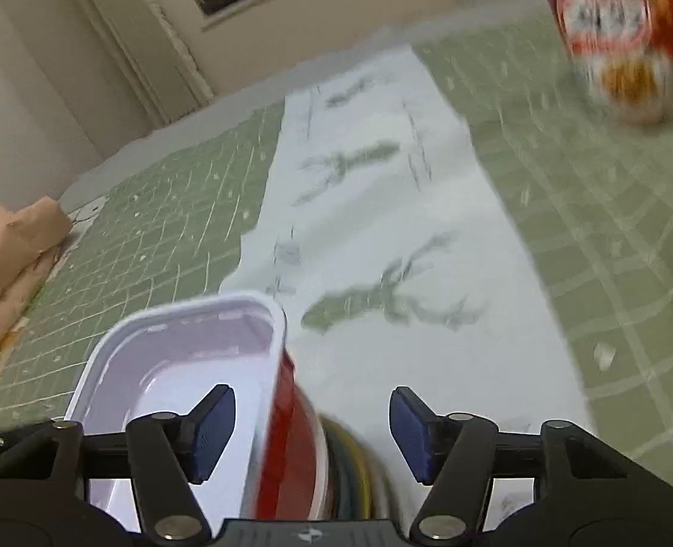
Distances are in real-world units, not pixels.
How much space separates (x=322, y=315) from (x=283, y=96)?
76.6cm

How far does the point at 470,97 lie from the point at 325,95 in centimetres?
35.3

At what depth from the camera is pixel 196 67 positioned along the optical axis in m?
2.049

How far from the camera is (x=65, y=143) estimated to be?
64.22 inches

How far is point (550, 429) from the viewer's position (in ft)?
0.281

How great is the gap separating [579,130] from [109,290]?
2.293ft

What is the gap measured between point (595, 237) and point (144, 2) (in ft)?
7.415

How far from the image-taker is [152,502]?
0.057 metres

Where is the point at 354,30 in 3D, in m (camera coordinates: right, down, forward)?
(0.099, -1.124, 1.875)

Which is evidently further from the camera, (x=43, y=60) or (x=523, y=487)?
(x=43, y=60)

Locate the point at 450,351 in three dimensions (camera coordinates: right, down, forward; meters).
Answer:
(0.085, 0.057, 0.323)

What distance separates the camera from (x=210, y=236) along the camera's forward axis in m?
0.633

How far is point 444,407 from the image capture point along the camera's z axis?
0.957 ft

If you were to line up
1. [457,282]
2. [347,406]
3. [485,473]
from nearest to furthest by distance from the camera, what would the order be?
[485,473] → [347,406] → [457,282]

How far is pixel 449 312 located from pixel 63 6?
2.417 meters

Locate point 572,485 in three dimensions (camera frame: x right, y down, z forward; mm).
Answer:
(42, 36, 64)

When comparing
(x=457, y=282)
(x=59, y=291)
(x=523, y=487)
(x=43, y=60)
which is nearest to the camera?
(x=523, y=487)

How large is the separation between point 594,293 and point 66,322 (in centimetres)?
71.8

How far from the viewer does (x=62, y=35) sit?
1672 millimetres

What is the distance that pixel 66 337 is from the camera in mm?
596

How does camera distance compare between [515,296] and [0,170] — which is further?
[0,170]

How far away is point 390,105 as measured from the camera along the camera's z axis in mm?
697

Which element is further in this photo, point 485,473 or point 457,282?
point 457,282
